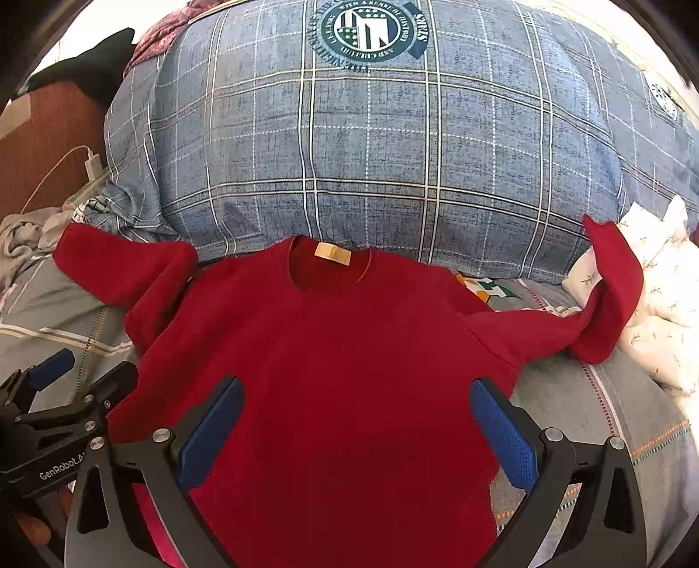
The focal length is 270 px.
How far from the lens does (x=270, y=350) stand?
0.224 meters

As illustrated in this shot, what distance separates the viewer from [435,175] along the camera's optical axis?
0.284 metres

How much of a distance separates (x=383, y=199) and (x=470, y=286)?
14.7cm

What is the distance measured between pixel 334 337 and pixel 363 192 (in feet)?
0.584

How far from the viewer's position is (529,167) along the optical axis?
256mm

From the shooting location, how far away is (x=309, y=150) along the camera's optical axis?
0.946 feet

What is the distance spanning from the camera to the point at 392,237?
0.336m

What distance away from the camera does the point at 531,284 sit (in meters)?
0.311

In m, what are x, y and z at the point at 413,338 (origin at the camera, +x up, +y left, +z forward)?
(-0.032, -0.047, 0.210)

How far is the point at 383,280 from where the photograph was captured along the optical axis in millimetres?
300

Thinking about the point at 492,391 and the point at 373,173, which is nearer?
the point at 492,391

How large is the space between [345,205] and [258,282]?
0.456 feet

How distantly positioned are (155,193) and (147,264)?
114mm

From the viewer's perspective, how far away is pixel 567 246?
285 mm

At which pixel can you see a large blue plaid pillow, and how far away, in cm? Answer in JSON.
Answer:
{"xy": [371, 153], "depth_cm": 28.5}

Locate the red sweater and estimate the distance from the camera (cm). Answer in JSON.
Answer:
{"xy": [332, 376], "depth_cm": 19.9}

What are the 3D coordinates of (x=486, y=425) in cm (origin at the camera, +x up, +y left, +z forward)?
(-5.0, -5.2, 9.0)

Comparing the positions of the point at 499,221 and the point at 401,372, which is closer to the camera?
the point at 401,372

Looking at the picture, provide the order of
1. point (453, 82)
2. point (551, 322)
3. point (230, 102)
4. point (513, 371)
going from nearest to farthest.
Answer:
1. point (513, 371)
2. point (551, 322)
3. point (453, 82)
4. point (230, 102)

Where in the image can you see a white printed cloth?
[655,306]
